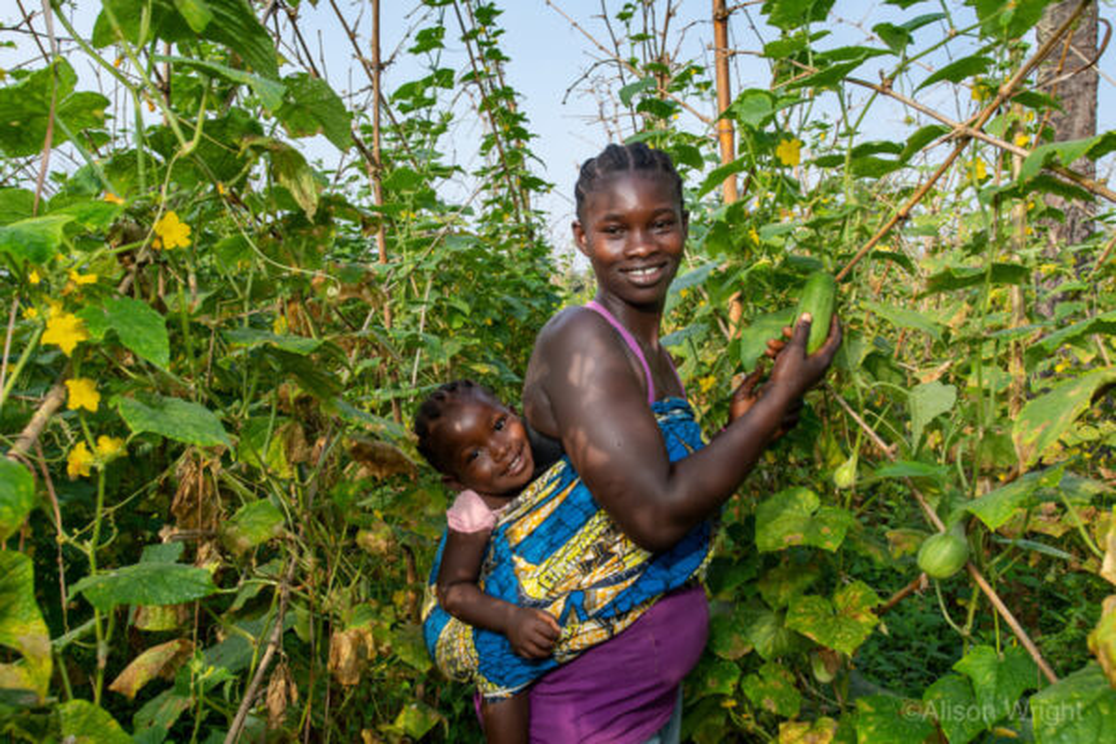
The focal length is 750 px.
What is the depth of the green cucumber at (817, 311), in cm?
126.5
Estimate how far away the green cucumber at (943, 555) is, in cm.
112.5
